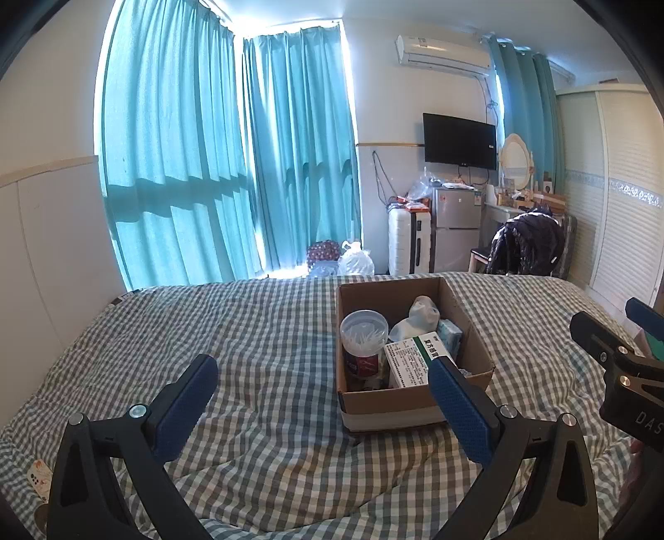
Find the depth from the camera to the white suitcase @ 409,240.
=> 176.5 centimetres
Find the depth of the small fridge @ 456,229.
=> 172.7 centimetres
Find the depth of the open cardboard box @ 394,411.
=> 26.1 centimetres
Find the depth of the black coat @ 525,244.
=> 100.2 centimetres
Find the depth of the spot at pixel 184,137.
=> 104.2 centimetres
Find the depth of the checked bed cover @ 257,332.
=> 51.1 centimetres
